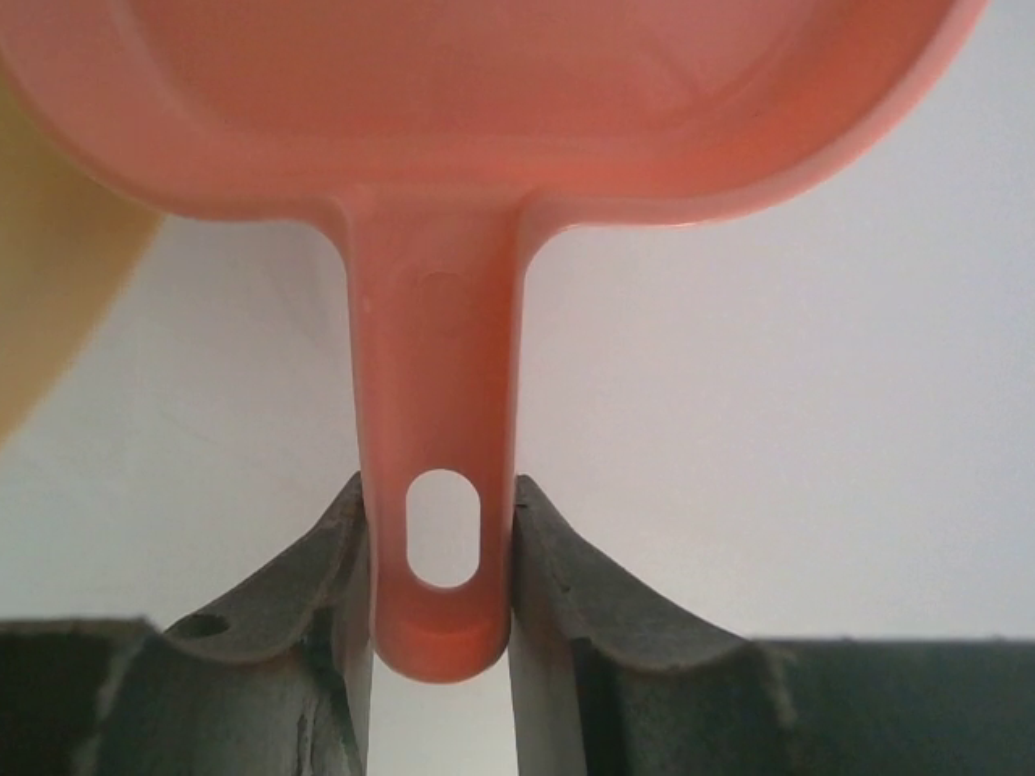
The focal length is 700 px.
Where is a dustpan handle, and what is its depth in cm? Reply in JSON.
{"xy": [432, 265], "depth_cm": 9.5}
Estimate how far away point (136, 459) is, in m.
0.171
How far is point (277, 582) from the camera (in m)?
0.081
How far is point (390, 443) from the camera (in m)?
0.105
